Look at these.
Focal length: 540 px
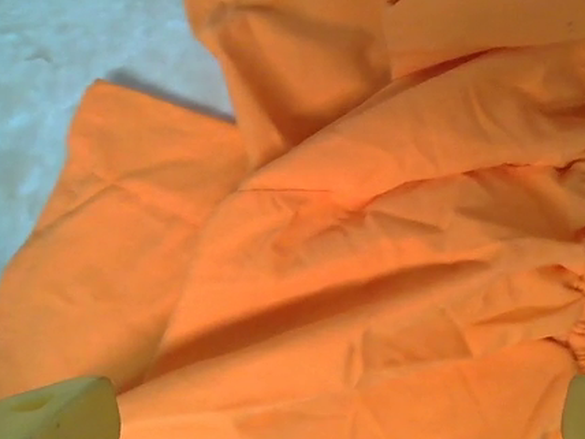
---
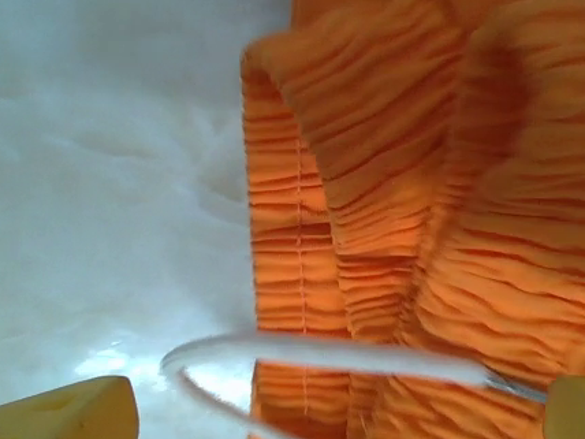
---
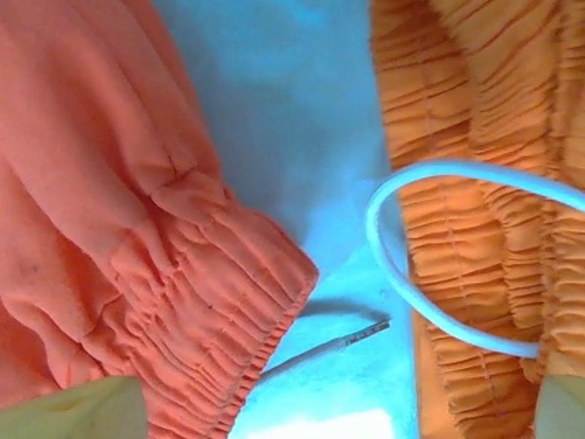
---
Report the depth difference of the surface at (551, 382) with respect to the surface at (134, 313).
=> -5.9cm
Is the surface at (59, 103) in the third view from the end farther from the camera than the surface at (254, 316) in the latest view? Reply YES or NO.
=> YES
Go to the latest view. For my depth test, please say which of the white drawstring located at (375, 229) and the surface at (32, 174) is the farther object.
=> the white drawstring located at (375, 229)
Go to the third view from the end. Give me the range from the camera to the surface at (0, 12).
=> 47.2cm
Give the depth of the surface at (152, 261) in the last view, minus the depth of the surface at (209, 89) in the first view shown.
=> -23.4cm
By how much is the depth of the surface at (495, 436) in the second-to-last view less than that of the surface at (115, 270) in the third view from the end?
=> 24.9cm
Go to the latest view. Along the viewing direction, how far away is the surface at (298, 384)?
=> 18.9cm
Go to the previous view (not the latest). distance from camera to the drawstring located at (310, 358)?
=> 12.5cm
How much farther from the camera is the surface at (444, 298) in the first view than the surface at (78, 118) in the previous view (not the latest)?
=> 7.1cm
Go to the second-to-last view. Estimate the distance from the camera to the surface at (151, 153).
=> 15.8cm
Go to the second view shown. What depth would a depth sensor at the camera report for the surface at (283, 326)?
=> 15.0cm
